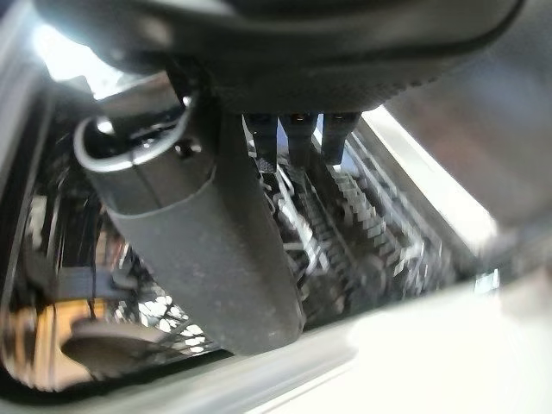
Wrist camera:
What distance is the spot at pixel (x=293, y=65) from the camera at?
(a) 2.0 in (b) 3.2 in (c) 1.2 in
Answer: (a)
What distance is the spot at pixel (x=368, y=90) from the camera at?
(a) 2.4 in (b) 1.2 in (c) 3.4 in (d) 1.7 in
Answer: (a)
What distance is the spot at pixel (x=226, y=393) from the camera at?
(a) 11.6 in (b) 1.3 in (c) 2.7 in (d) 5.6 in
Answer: (d)
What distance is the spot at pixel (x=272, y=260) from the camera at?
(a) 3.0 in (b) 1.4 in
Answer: (a)
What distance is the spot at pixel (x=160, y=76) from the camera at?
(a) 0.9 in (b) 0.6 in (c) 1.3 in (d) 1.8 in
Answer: (d)
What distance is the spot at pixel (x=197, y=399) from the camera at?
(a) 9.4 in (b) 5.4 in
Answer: (b)
